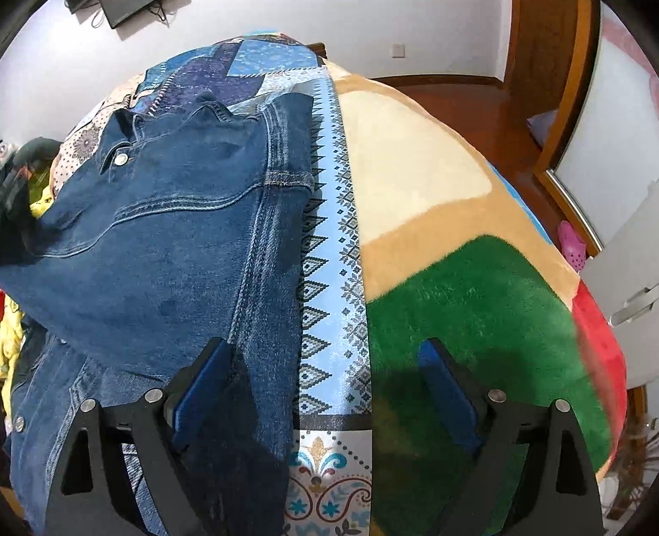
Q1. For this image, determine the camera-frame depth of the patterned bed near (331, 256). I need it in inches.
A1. Close to 5.3 in.

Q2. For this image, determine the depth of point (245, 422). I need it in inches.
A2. Close to 3.5 in.

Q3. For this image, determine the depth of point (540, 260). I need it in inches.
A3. Close to 5.2 in.

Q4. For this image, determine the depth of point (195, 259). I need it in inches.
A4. Close to 5.3 in.

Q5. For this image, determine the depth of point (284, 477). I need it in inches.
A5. Close to 3.2 in.

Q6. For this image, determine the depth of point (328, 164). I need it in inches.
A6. Close to 6.7 in.

